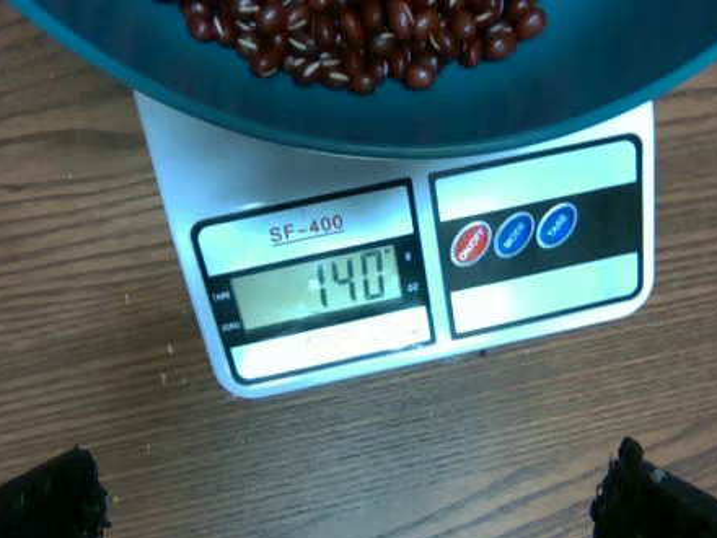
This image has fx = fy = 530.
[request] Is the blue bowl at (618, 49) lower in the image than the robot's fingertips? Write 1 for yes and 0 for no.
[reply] 0
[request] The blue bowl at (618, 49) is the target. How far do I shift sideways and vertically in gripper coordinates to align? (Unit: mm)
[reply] Right: 51 millimeters / up: 70 millimeters
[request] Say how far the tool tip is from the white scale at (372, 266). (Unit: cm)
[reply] 8.7 centimeters
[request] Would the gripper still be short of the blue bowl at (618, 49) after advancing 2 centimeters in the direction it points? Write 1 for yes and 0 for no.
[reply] 1
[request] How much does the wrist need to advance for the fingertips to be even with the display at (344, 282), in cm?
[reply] 8.5 centimeters
